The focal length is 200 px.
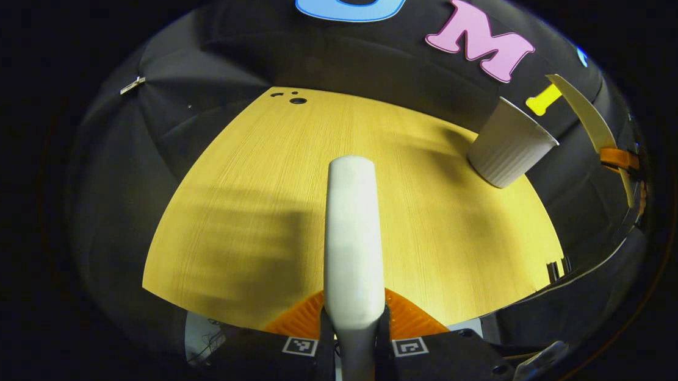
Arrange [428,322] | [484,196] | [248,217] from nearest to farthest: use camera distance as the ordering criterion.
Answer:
[428,322], [248,217], [484,196]

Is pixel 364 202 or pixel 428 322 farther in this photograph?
pixel 364 202

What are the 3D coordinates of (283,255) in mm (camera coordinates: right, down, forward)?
(-82, 104, 259)

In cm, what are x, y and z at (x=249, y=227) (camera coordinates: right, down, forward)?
(-14.1, 6.3, 27.9)

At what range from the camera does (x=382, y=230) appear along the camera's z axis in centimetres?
31.4

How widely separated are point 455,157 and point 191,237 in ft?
2.259

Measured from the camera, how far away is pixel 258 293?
21.3 cm

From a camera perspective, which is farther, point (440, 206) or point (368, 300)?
point (440, 206)

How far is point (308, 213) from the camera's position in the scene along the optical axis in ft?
1.027

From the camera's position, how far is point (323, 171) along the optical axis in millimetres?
381

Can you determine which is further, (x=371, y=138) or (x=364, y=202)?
(x=371, y=138)

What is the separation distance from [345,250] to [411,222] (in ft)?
0.843

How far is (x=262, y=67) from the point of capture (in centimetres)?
53.8

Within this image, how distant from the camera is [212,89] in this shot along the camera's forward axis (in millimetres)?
474

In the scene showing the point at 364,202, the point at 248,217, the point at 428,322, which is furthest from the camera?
the point at 248,217

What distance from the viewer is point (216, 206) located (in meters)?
0.289

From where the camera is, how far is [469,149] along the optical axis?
534 millimetres

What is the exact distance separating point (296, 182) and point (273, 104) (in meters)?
0.378

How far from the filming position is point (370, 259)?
11.0 centimetres

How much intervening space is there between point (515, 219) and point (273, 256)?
0.627 meters

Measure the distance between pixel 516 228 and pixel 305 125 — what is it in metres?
0.673

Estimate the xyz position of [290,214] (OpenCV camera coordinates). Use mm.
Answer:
(-79, 44, 306)

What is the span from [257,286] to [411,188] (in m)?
0.350
